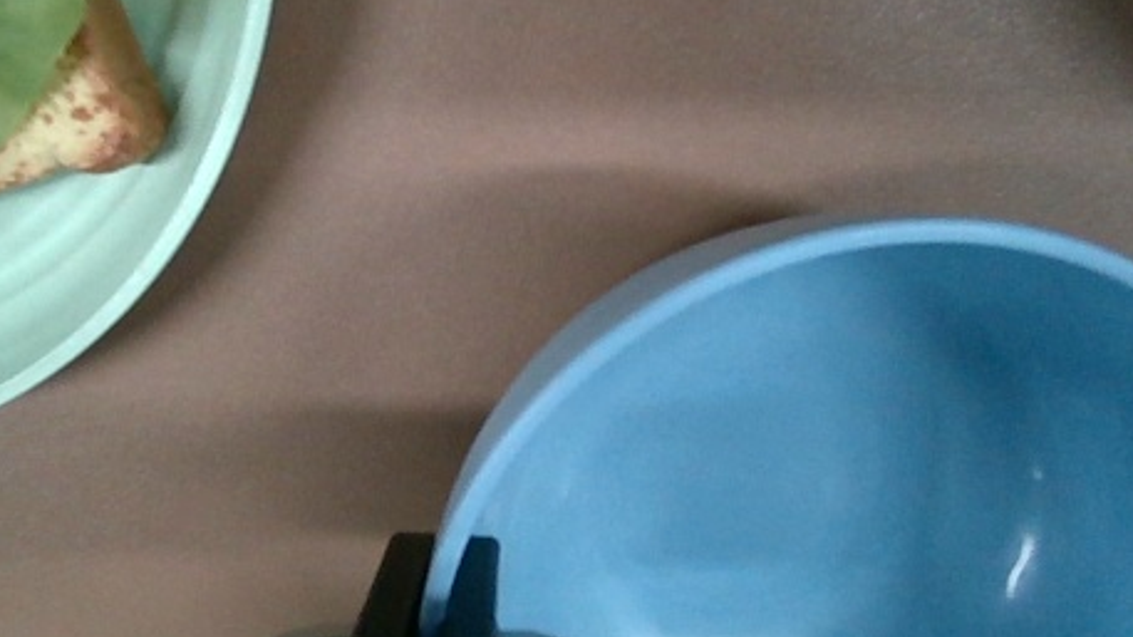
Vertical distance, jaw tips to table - 1.4 inches
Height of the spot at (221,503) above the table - 0.0 inches
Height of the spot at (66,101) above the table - 1.0 inches
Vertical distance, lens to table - 6.9 inches
